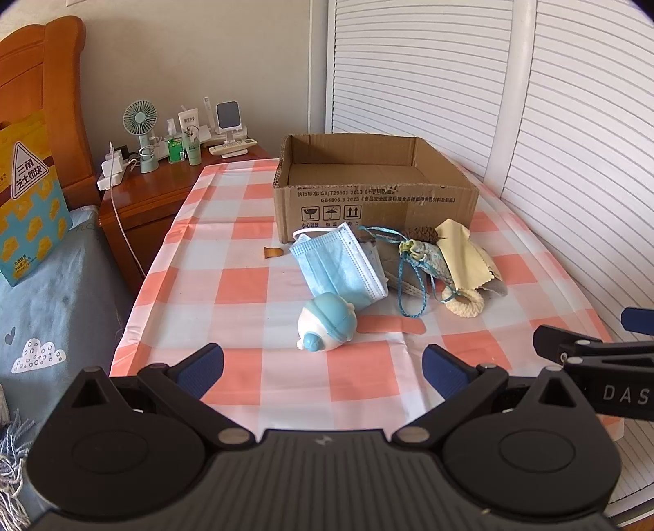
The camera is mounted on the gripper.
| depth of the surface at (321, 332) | 0.235 metres. |
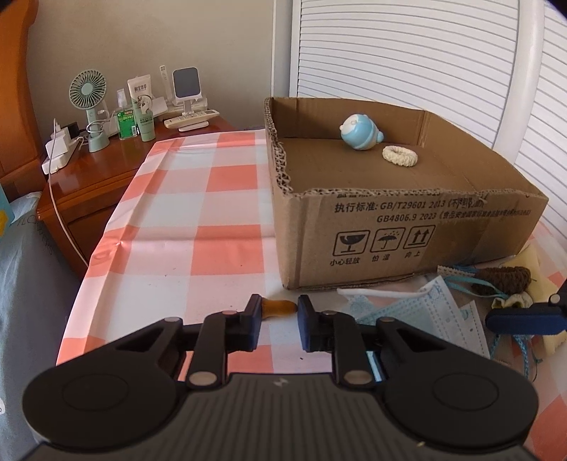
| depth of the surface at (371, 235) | 0.145 metres. |
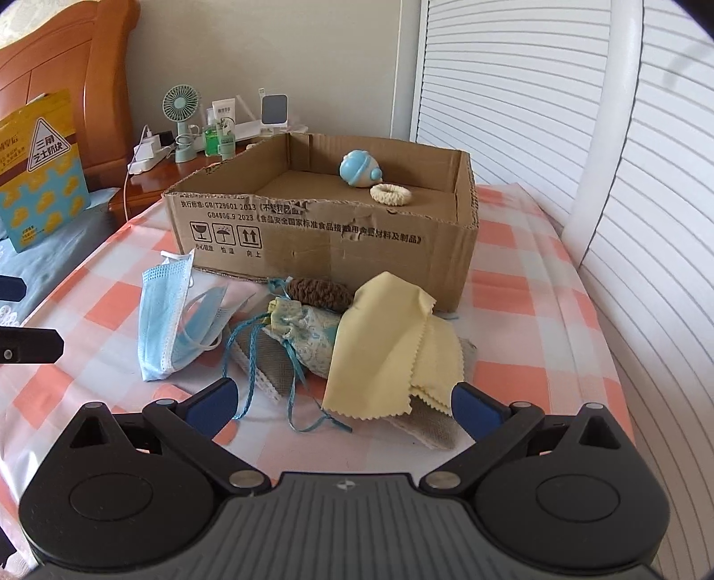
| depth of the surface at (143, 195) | 0.590 metres. |
